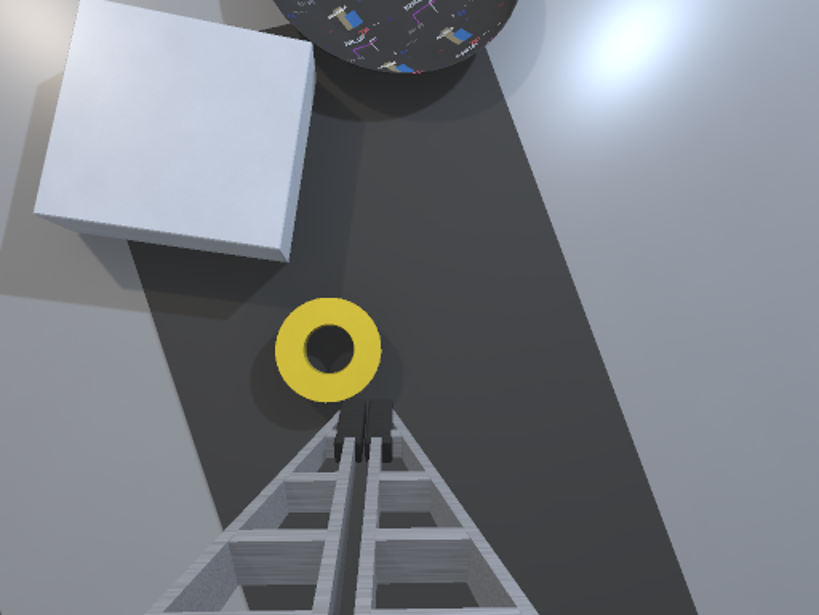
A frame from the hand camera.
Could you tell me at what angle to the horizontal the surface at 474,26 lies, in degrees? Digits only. 29
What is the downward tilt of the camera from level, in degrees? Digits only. 80
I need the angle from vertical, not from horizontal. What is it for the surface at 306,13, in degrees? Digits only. 61
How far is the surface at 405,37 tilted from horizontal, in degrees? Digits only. 0
